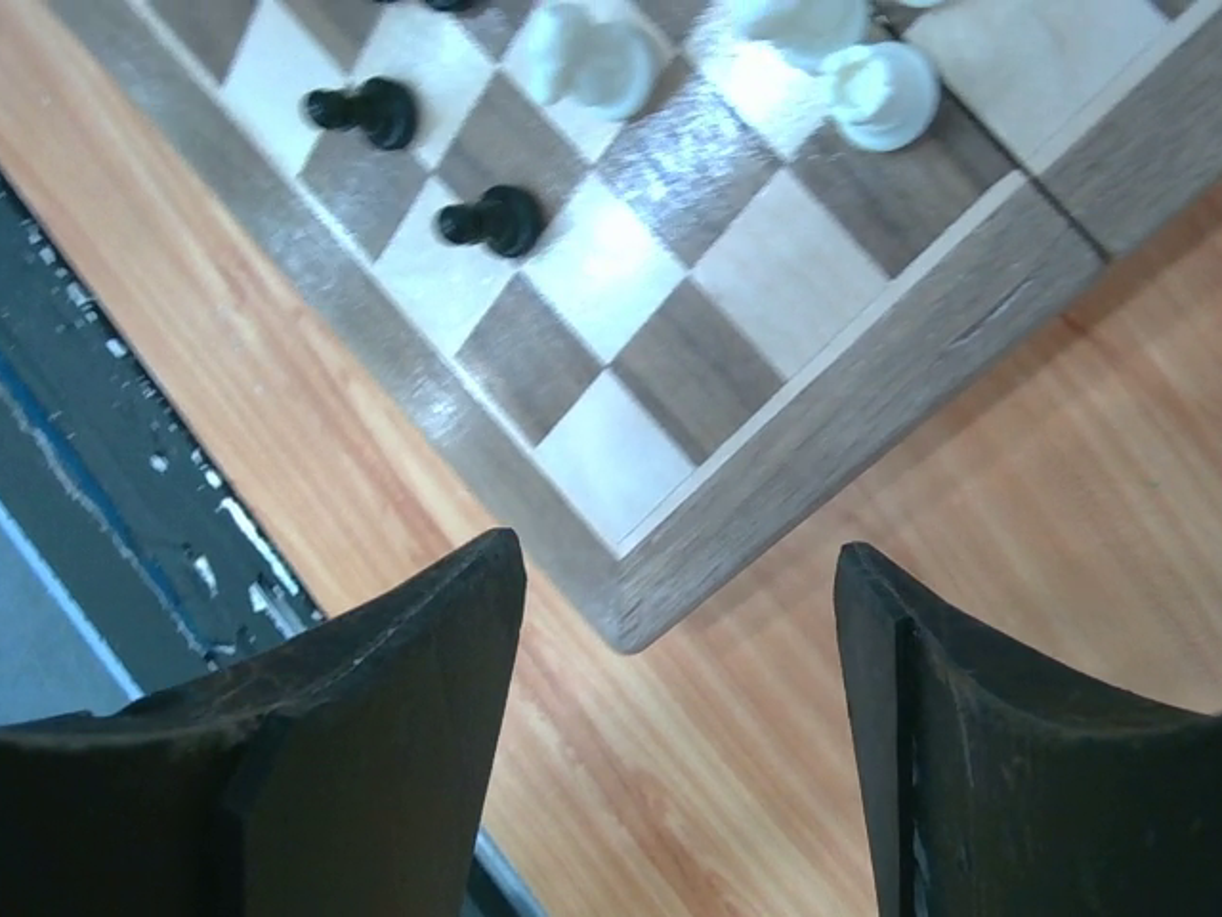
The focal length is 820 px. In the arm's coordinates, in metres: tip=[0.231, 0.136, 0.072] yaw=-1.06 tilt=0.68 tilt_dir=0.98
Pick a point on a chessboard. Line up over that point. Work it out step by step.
Chessboard: at (657, 377)
Going straight down, the gripper lands at: (739, 493)
Error right in the image ≈ -0.019 m
Error up in the image ≈ 0.026 m
Image right, in the arm's axes = (cos(yaw), sin(yaw)) = (cos(-1.06), sin(-1.06)) = (0.489, -0.872)
Image up, in the arm's axes = (-sin(yaw), cos(yaw)) = (0.872, 0.489)
Move = error right × image right + error up × image up = -0.019 × (0.489, -0.872) + 0.026 × (0.872, 0.489) = (0.013, 0.029) m
Goal = tip + move = (0.231, 0.136) + (0.013, 0.029) = (0.244, 0.165) m
Length of the move = √(0.013² + 0.029²) = 0.032 m
Lined up before the move (within 0.02 m)? 0.032 ≥ 0.02, so no
